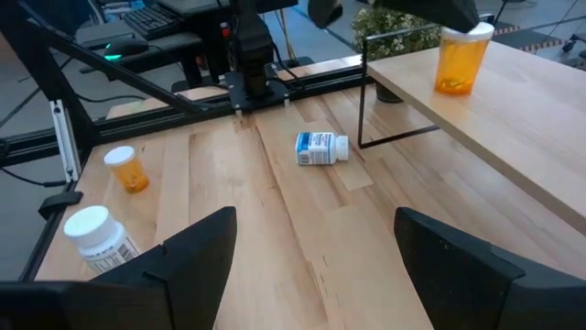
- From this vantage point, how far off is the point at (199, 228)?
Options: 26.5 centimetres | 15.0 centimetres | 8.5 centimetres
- 8.5 centimetres
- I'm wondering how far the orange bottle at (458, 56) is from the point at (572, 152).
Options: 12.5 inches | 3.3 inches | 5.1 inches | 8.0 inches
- 5.1 inches
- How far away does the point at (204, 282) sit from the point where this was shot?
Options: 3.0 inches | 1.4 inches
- 3.0 inches
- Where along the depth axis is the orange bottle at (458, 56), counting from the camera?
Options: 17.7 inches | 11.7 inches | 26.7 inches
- 11.7 inches
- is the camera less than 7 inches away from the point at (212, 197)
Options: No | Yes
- No
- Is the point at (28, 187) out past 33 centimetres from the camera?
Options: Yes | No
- Yes
